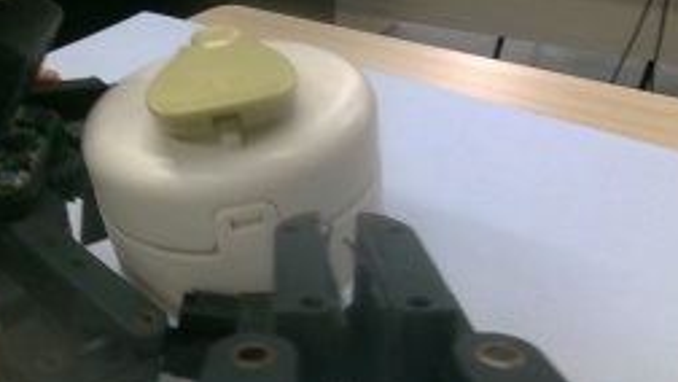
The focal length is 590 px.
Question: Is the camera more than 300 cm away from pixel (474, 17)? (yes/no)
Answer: no

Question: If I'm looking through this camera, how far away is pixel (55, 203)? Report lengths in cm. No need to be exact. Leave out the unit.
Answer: 15

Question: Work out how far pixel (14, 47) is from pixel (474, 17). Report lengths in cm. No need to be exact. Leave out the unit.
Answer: 151

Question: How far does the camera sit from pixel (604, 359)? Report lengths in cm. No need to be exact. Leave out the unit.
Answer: 22

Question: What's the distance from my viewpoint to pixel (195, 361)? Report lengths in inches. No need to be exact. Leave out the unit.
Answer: 5

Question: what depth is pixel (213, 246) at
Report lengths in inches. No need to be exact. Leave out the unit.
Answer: 5

